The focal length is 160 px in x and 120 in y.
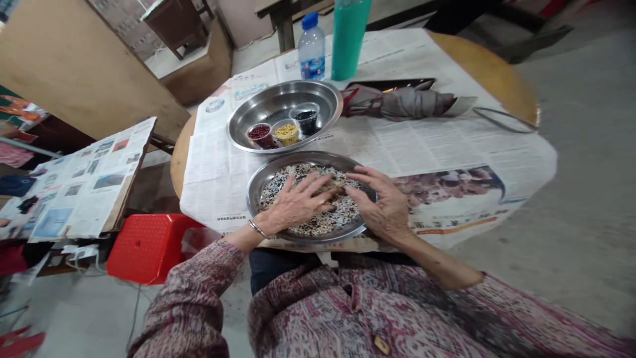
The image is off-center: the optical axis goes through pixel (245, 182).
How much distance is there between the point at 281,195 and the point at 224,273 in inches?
8.05

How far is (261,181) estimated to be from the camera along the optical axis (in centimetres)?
37.7

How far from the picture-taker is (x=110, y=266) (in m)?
0.595

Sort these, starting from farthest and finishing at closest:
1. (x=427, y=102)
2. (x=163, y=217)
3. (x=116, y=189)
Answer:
1. (x=116, y=189)
2. (x=163, y=217)
3. (x=427, y=102)

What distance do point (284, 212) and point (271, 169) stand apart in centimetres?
14.4

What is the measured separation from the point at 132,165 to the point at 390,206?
3.415ft

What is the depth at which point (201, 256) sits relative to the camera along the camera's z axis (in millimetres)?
259

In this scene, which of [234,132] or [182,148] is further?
[182,148]

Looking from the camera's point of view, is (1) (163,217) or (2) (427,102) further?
(1) (163,217)

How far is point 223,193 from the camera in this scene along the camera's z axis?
1.459 feet

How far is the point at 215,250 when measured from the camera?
0.264 metres

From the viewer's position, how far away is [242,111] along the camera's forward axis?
0.433 m

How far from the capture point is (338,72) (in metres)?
0.422

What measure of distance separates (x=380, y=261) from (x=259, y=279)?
0.822ft

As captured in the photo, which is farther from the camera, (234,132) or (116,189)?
(116,189)

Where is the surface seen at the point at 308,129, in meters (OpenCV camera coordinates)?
(0.156, -0.174, 0.392)

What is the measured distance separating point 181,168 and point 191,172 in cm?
6.3

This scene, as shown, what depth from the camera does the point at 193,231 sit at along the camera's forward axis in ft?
3.643

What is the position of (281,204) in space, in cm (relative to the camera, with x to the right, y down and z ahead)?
(7.2, 5.6, 31.5)

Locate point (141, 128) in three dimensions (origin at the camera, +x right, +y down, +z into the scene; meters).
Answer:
(-0.651, -0.447, 0.991)

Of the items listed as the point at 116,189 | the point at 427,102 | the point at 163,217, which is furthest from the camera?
the point at 116,189

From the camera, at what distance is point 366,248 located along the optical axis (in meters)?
0.284

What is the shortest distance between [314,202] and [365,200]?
78mm
